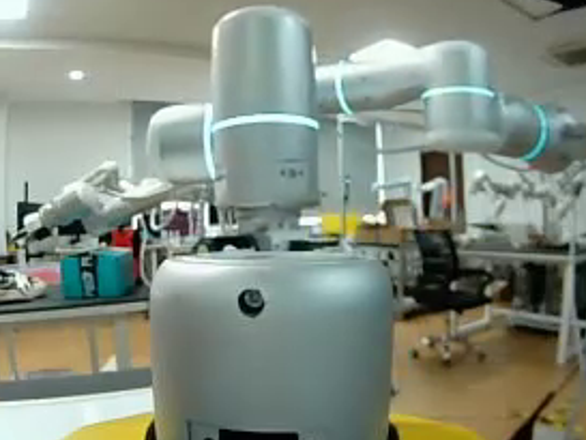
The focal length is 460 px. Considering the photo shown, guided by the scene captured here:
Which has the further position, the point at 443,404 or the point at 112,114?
the point at 112,114

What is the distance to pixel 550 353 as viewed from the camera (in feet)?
9.190

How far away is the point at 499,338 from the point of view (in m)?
3.311

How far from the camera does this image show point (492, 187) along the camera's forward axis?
11.582ft

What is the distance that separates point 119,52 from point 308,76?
3879 millimetres

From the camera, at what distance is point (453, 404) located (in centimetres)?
217.7

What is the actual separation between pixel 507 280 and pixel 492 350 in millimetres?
967

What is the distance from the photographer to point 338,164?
514.4 cm

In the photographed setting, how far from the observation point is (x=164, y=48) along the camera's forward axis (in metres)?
3.871

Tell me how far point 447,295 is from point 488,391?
37.40 inches

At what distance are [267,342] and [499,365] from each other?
311.3 cm

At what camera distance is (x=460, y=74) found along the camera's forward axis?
66.3 cm

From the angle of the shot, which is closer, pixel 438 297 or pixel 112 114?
pixel 438 297

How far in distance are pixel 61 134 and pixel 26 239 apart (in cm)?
344.9

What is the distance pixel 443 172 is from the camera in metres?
5.796

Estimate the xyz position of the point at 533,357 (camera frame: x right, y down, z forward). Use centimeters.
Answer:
(167.6, 94.9, 274.5)

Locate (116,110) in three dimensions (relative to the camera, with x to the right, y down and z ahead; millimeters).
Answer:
(-2021, -1268, 4861)

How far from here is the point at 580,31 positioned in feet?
10.394

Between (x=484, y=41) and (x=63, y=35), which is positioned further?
(x=484, y=41)

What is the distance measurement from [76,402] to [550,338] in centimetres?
353.9

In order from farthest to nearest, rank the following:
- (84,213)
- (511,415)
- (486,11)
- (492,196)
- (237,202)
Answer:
(492,196) > (486,11) > (511,415) > (84,213) > (237,202)

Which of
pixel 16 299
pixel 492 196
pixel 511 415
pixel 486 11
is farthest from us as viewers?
pixel 492 196

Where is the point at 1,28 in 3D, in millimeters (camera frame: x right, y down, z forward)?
(-2404, -1596, 2955)
